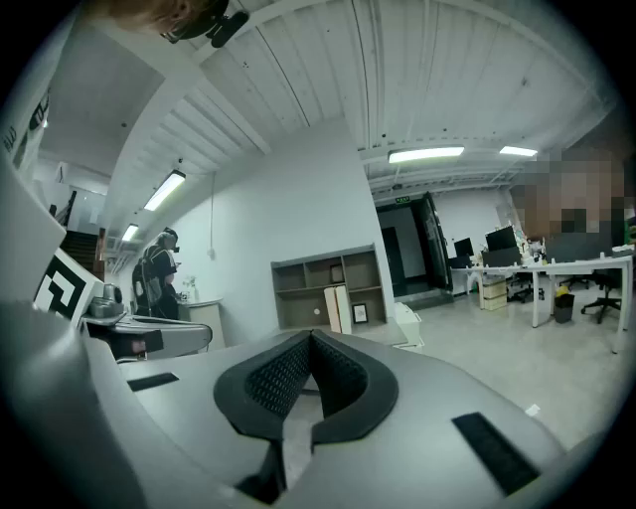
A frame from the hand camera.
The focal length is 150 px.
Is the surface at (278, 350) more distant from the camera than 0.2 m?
No
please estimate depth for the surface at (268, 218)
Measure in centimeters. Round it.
147 cm
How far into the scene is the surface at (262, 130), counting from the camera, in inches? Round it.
55 in
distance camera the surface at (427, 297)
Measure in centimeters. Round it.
294 cm
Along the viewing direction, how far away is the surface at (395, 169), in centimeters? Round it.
234 cm
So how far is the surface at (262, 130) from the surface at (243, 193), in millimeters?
777 mm
